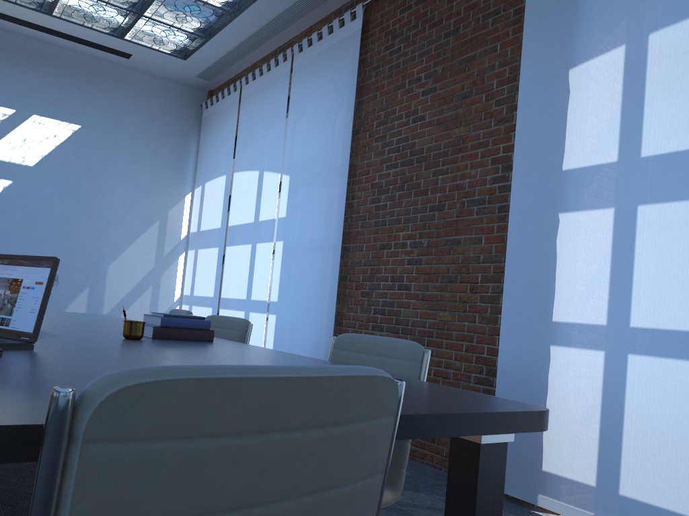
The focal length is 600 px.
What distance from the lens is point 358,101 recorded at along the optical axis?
536 cm

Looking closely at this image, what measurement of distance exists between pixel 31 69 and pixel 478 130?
231 inches

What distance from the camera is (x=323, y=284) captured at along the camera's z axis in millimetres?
5352

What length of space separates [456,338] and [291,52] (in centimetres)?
391

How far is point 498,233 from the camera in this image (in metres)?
3.86

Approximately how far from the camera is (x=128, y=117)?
7907mm

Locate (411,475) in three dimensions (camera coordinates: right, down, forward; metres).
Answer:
(0.43, 1.26, 3.86)

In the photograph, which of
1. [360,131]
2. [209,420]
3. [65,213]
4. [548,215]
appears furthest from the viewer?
[65,213]

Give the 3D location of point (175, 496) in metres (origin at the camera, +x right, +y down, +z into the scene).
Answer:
(-0.19, 0.24, 0.66)

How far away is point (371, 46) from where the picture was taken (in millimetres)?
5284

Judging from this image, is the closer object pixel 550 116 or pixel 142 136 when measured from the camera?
pixel 550 116

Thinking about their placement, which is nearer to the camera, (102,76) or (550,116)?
(550,116)

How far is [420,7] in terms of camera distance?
478 cm

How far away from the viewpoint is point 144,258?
316 inches

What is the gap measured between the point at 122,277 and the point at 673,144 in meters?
6.75

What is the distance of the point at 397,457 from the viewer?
6.96 ft

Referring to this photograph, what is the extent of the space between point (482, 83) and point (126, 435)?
401cm

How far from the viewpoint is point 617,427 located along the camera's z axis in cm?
300

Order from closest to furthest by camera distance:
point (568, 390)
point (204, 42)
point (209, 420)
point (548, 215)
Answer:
1. point (209, 420)
2. point (568, 390)
3. point (548, 215)
4. point (204, 42)

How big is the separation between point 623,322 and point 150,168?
6691 millimetres

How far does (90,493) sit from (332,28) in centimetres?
598

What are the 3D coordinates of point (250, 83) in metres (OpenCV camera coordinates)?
(-1.13, -2.38, 7.15)

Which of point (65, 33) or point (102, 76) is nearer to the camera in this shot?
point (65, 33)
